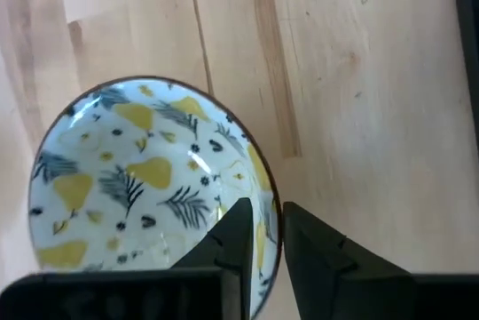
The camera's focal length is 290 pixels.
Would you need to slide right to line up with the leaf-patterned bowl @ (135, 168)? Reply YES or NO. NO
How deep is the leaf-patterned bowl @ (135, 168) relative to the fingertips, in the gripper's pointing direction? 4.7 centimeters
